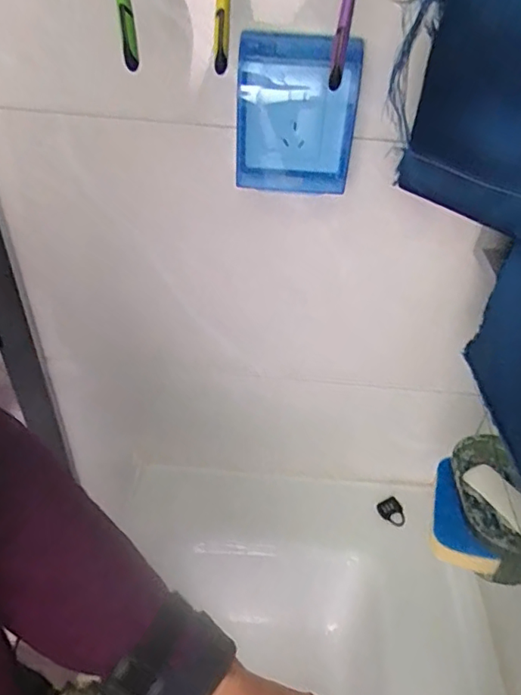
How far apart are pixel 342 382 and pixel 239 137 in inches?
13.14

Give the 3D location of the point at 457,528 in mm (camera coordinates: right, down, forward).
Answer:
(189, 174, 497)

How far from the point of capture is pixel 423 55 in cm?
37.6

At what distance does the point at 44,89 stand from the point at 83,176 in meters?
0.080

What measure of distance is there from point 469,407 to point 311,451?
22.9 centimetres

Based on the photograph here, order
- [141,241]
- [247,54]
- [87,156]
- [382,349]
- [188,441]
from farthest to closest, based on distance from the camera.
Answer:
[188,441] → [382,349] → [141,241] → [87,156] → [247,54]

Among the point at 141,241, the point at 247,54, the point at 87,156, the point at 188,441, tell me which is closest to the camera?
the point at 247,54

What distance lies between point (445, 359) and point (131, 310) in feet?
1.268

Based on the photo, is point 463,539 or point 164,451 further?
point 164,451

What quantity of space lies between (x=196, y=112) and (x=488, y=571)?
0.497m

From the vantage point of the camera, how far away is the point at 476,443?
0.560 m

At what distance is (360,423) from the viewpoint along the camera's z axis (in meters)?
0.732

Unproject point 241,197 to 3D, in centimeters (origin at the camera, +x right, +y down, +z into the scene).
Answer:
(-1.9, -14.7, 52.5)

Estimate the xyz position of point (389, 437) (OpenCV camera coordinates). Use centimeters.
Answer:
(18.4, 12.8, 74.8)

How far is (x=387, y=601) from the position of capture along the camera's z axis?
2.216ft

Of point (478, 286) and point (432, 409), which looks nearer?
point (478, 286)

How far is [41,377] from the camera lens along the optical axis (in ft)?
2.305

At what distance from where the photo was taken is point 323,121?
46.6 cm

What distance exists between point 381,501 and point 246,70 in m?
0.592

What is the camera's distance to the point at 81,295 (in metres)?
0.633

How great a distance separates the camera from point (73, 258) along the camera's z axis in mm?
603

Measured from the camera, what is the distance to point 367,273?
1.909 feet

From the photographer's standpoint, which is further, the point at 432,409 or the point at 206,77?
the point at 432,409
